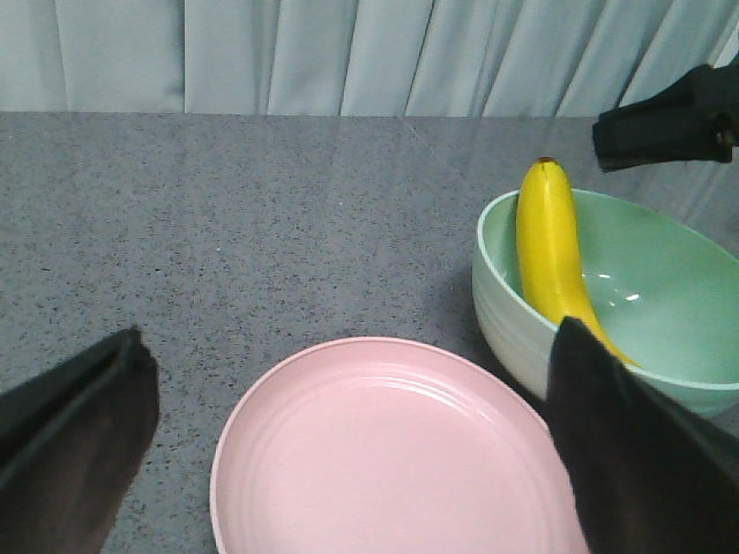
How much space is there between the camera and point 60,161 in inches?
20.38

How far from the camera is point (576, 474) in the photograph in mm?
91

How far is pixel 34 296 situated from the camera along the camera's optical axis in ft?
1.254

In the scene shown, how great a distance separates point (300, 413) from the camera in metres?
0.335

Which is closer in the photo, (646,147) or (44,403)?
(44,403)

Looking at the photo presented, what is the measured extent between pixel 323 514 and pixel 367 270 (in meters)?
0.216

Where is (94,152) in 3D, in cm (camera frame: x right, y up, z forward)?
(-26.1, 9.3, 53.9)

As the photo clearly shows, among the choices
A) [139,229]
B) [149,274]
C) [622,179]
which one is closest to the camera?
[149,274]

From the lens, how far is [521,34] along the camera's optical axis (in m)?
0.747

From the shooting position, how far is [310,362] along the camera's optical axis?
34.9 cm

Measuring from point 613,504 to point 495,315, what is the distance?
0.856 ft

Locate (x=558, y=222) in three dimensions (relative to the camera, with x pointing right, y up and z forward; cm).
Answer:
(13.1, 2.0, 39.6)

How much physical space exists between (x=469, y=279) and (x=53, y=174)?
37.4 cm

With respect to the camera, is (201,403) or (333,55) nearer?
(201,403)

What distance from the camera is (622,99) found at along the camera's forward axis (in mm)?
906

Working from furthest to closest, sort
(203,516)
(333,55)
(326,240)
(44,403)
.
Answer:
(333,55) > (326,240) > (203,516) > (44,403)

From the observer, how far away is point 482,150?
0.717 meters

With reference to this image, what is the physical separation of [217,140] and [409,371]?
362 mm

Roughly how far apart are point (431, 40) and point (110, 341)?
688mm

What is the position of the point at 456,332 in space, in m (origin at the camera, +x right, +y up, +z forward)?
(0.065, -0.062, 0.428)

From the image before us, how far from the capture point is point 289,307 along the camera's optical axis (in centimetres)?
41.9

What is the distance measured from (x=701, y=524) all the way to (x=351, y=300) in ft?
1.226

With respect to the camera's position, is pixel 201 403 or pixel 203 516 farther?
pixel 201 403
